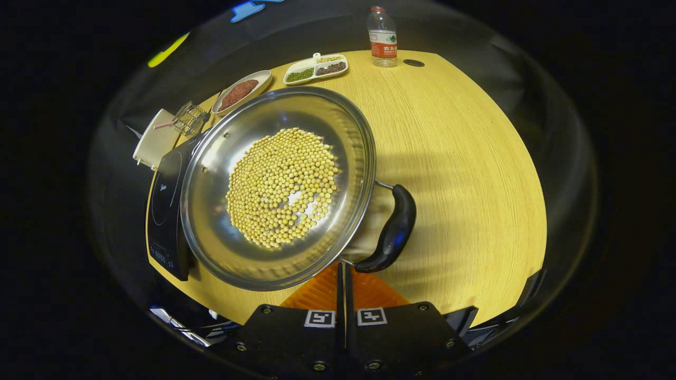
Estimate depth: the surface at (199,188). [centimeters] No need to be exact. The camera is 21 centimeters from the surface at (199,188).
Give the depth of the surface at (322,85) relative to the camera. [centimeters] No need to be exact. It's about 29 centimeters away.
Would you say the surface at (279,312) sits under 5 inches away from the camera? yep
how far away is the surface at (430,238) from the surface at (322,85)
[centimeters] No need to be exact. 37 centimeters or so.
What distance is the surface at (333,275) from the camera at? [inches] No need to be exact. Roughly 4 inches.
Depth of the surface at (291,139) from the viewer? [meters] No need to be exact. The camera is 0.22 meters from the surface at (291,139).
